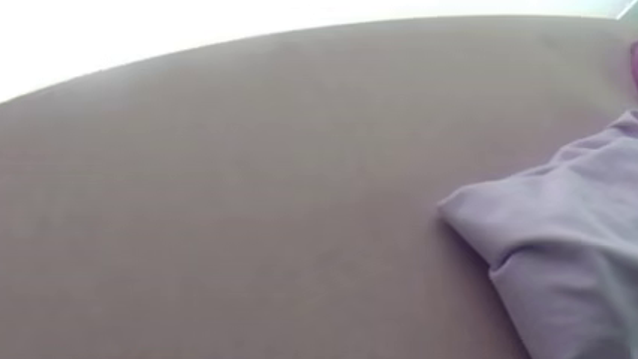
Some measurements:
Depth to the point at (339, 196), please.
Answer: In this image, the depth of the point at (339, 196) is roughly 28.5 cm.
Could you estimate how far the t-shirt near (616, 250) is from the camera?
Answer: The distance from the camera to the t-shirt near (616, 250) is 24.5 cm.
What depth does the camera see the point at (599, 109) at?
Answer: The distance from the camera to the point at (599, 109) is 44.4 cm.
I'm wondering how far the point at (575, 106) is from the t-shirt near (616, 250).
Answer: The actual distance between the t-shirt near (616, 250) and the point at (575, 106) is close to 22.3 cm.
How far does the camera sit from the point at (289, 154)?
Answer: The camera is separated from the point at (289, 154) by 29.1 cm.
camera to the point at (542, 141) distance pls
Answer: From where the picture was taken, the point at (542, 141) is about 37.8 cm away.
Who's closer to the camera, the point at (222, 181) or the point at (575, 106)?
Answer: The point at (222, 181) and the point at (575, 106) differ in depth, and the closer of them is the point at (222, 181).
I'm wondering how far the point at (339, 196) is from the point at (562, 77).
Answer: Between the point at (562, 77) and the point at (339, 196), the distance is 29.4 cm.
